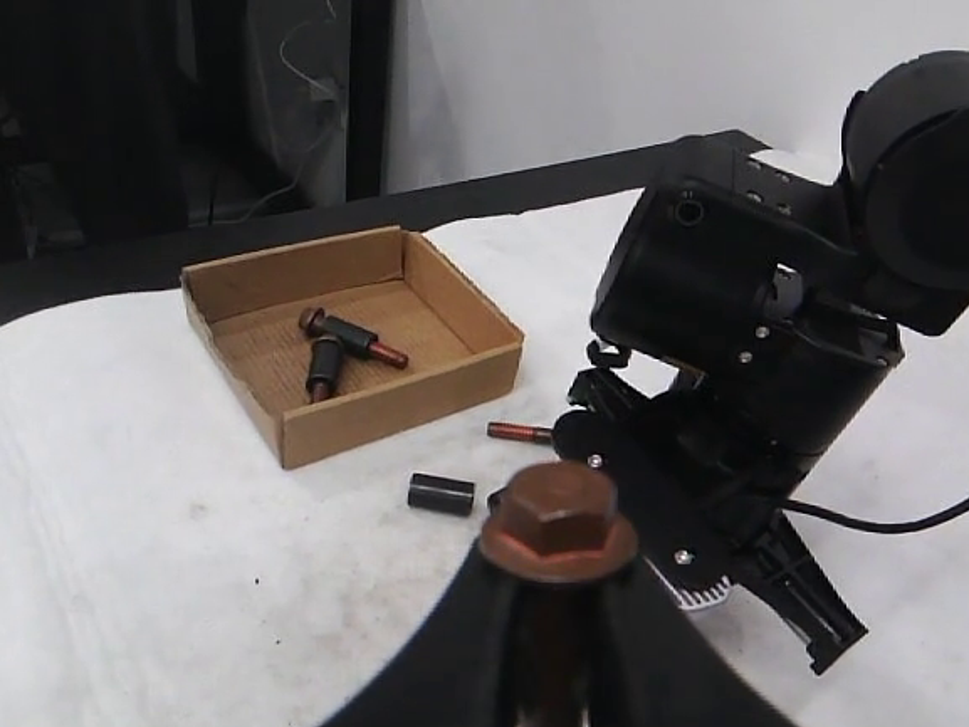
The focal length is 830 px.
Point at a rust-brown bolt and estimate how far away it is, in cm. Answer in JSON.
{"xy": [360, 343], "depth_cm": 52.1}
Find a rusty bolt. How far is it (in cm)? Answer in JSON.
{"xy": [558, 528], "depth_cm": 9.7}
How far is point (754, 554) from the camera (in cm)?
32.9
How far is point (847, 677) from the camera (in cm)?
39.8
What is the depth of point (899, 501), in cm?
50.1
